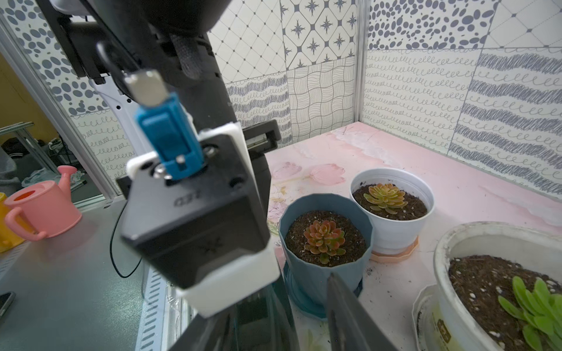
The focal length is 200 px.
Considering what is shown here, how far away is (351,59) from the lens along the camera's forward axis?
811mm

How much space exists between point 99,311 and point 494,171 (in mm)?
956

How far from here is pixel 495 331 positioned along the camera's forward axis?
0.18m

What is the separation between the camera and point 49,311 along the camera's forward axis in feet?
1.23

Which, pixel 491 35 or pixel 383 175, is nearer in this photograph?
pixel 383 175

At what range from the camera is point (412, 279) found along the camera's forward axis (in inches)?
13.20

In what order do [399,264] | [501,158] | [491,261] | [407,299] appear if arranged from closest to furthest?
[491,261], [407,299], [399,264], [501,158]

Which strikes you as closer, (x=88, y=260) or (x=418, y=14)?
(x=88, y=260)

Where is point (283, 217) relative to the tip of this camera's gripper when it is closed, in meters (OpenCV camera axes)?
(0.008, 0.020, 0.226)

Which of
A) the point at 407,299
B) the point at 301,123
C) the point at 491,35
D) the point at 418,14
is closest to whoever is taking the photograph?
the point at 407,299

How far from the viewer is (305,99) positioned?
80.6 centimetres

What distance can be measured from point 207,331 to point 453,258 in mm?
309

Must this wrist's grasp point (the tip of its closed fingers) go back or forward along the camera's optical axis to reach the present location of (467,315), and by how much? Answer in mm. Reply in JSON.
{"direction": "forward", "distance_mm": 74}

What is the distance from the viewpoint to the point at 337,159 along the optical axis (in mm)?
671

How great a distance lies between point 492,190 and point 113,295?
855 mm

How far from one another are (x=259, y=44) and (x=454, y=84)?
58.9 cm

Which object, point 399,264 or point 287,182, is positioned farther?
point 287,182

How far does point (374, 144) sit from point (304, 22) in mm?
468

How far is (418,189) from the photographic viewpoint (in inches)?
13.85

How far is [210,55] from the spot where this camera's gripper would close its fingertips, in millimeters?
135

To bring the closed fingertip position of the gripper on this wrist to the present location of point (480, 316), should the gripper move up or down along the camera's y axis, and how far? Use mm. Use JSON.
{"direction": "down", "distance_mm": 84}

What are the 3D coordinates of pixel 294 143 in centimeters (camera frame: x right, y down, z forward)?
(7.3, -11.8, 87.9)

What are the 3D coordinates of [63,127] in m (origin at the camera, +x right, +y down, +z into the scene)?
(-0.603, -0.113, 0.549)

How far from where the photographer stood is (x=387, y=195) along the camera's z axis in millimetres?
332

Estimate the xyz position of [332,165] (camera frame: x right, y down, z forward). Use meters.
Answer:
(0.179, -0.019, 0.645)

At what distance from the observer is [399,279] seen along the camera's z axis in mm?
338

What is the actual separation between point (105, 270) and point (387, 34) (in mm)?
1036
